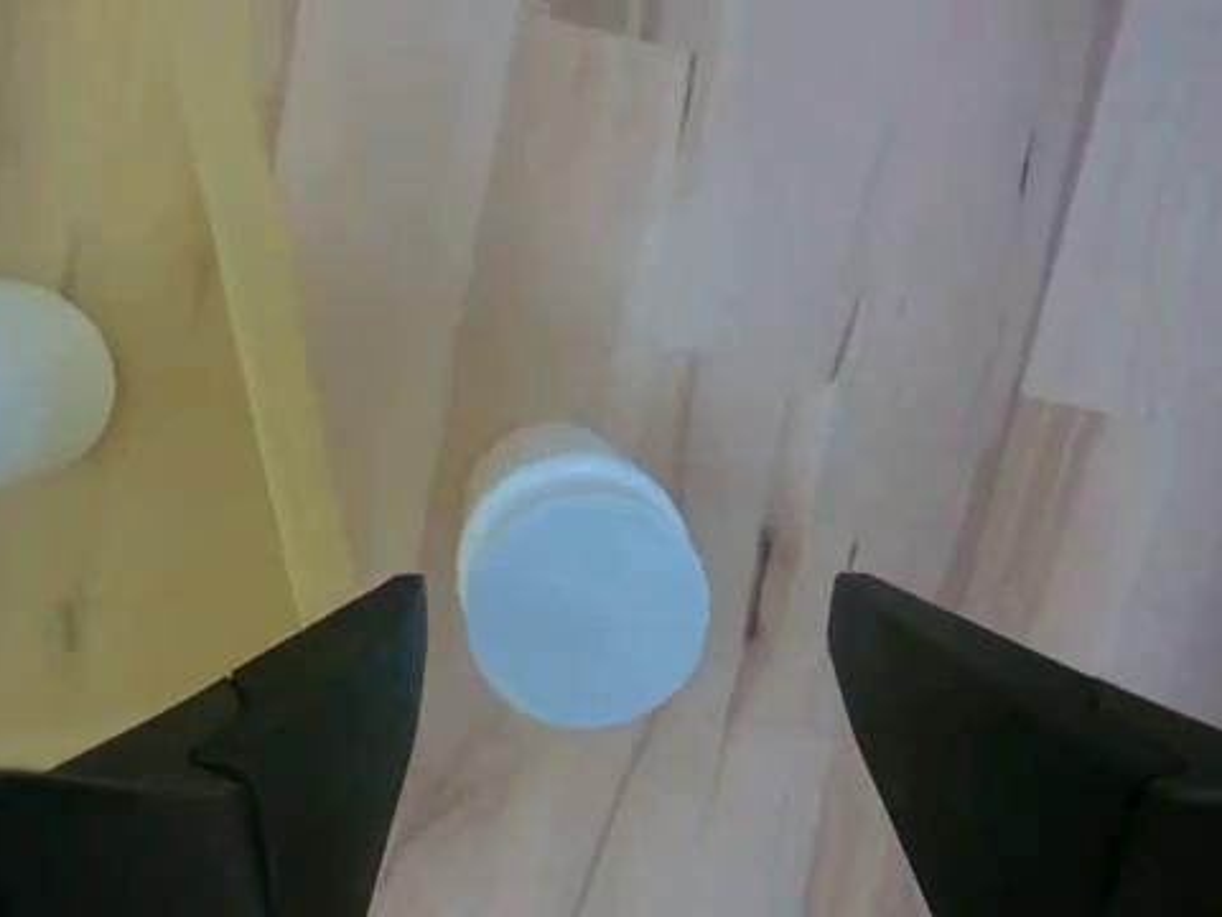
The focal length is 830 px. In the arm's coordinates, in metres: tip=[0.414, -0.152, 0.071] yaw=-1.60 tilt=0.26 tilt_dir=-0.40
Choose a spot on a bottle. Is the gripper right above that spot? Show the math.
Bottle: pixel (579, 576)
Spot straight below the gripper: (623, 586)
Error right in the image ≈ -0.007 m
Error up in the image ≈ 0.001 m
Image right, in the arm's axes = (cos(yaw), sin(yaw)) = (cos(-1.60), sin(-1.60)) = (-0.029, -1.000)
Image up, in the arm's axes = (-sin(yaw), cos(yaw)) = (1.000, -0.029)
Move = error right × image right + error up × image up = -0.007 × (-0.029, -1.000) + 0.001 × (1.000, -0.029) = (0.001, 0.007) m
Target = tip + move = (0.414, -0.152) + (0.001, 0.007) = (0.415, -0.145) m
Length of the move = √(0.001² + 0.007²) = 0.007 m
Lined up (within 0.02 m)? 0.007 < 0.02, so yes
